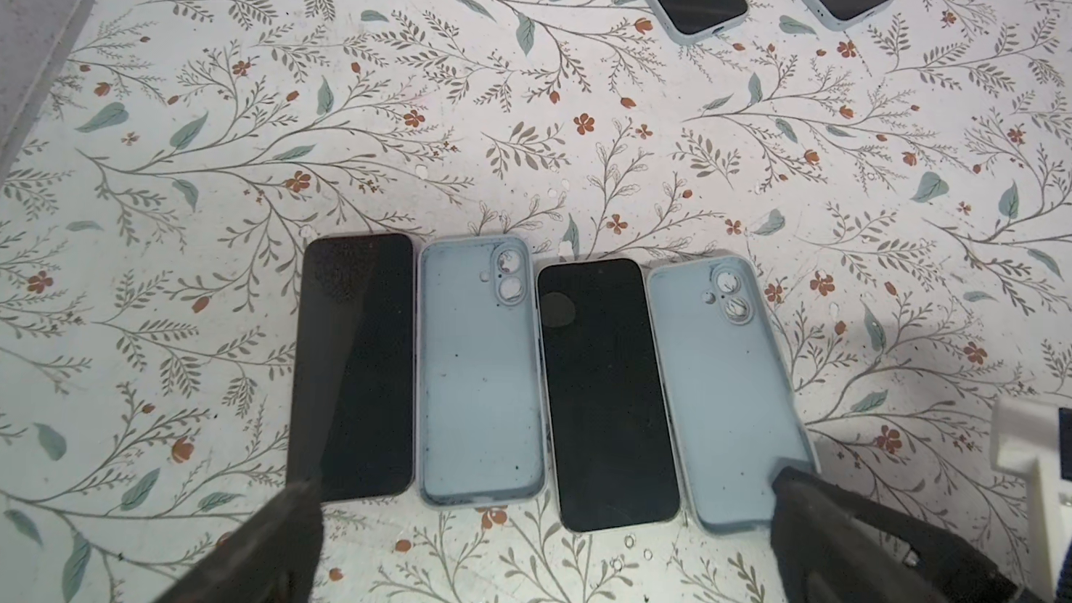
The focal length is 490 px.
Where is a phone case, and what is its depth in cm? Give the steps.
Pixel: (741, 435)
Opposite edges: (667, 405), (789, 380)
Span in the image = √((789 − 667)² + (405 − 380)²) = 125 px
Physical span ≈ 8.2 cm
Depth = focal length × physical span / span in the image = 490 × 8.2 / 125 = 32.1 cm
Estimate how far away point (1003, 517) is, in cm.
29.0
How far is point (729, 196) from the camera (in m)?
0.357
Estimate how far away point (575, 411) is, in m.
0.294
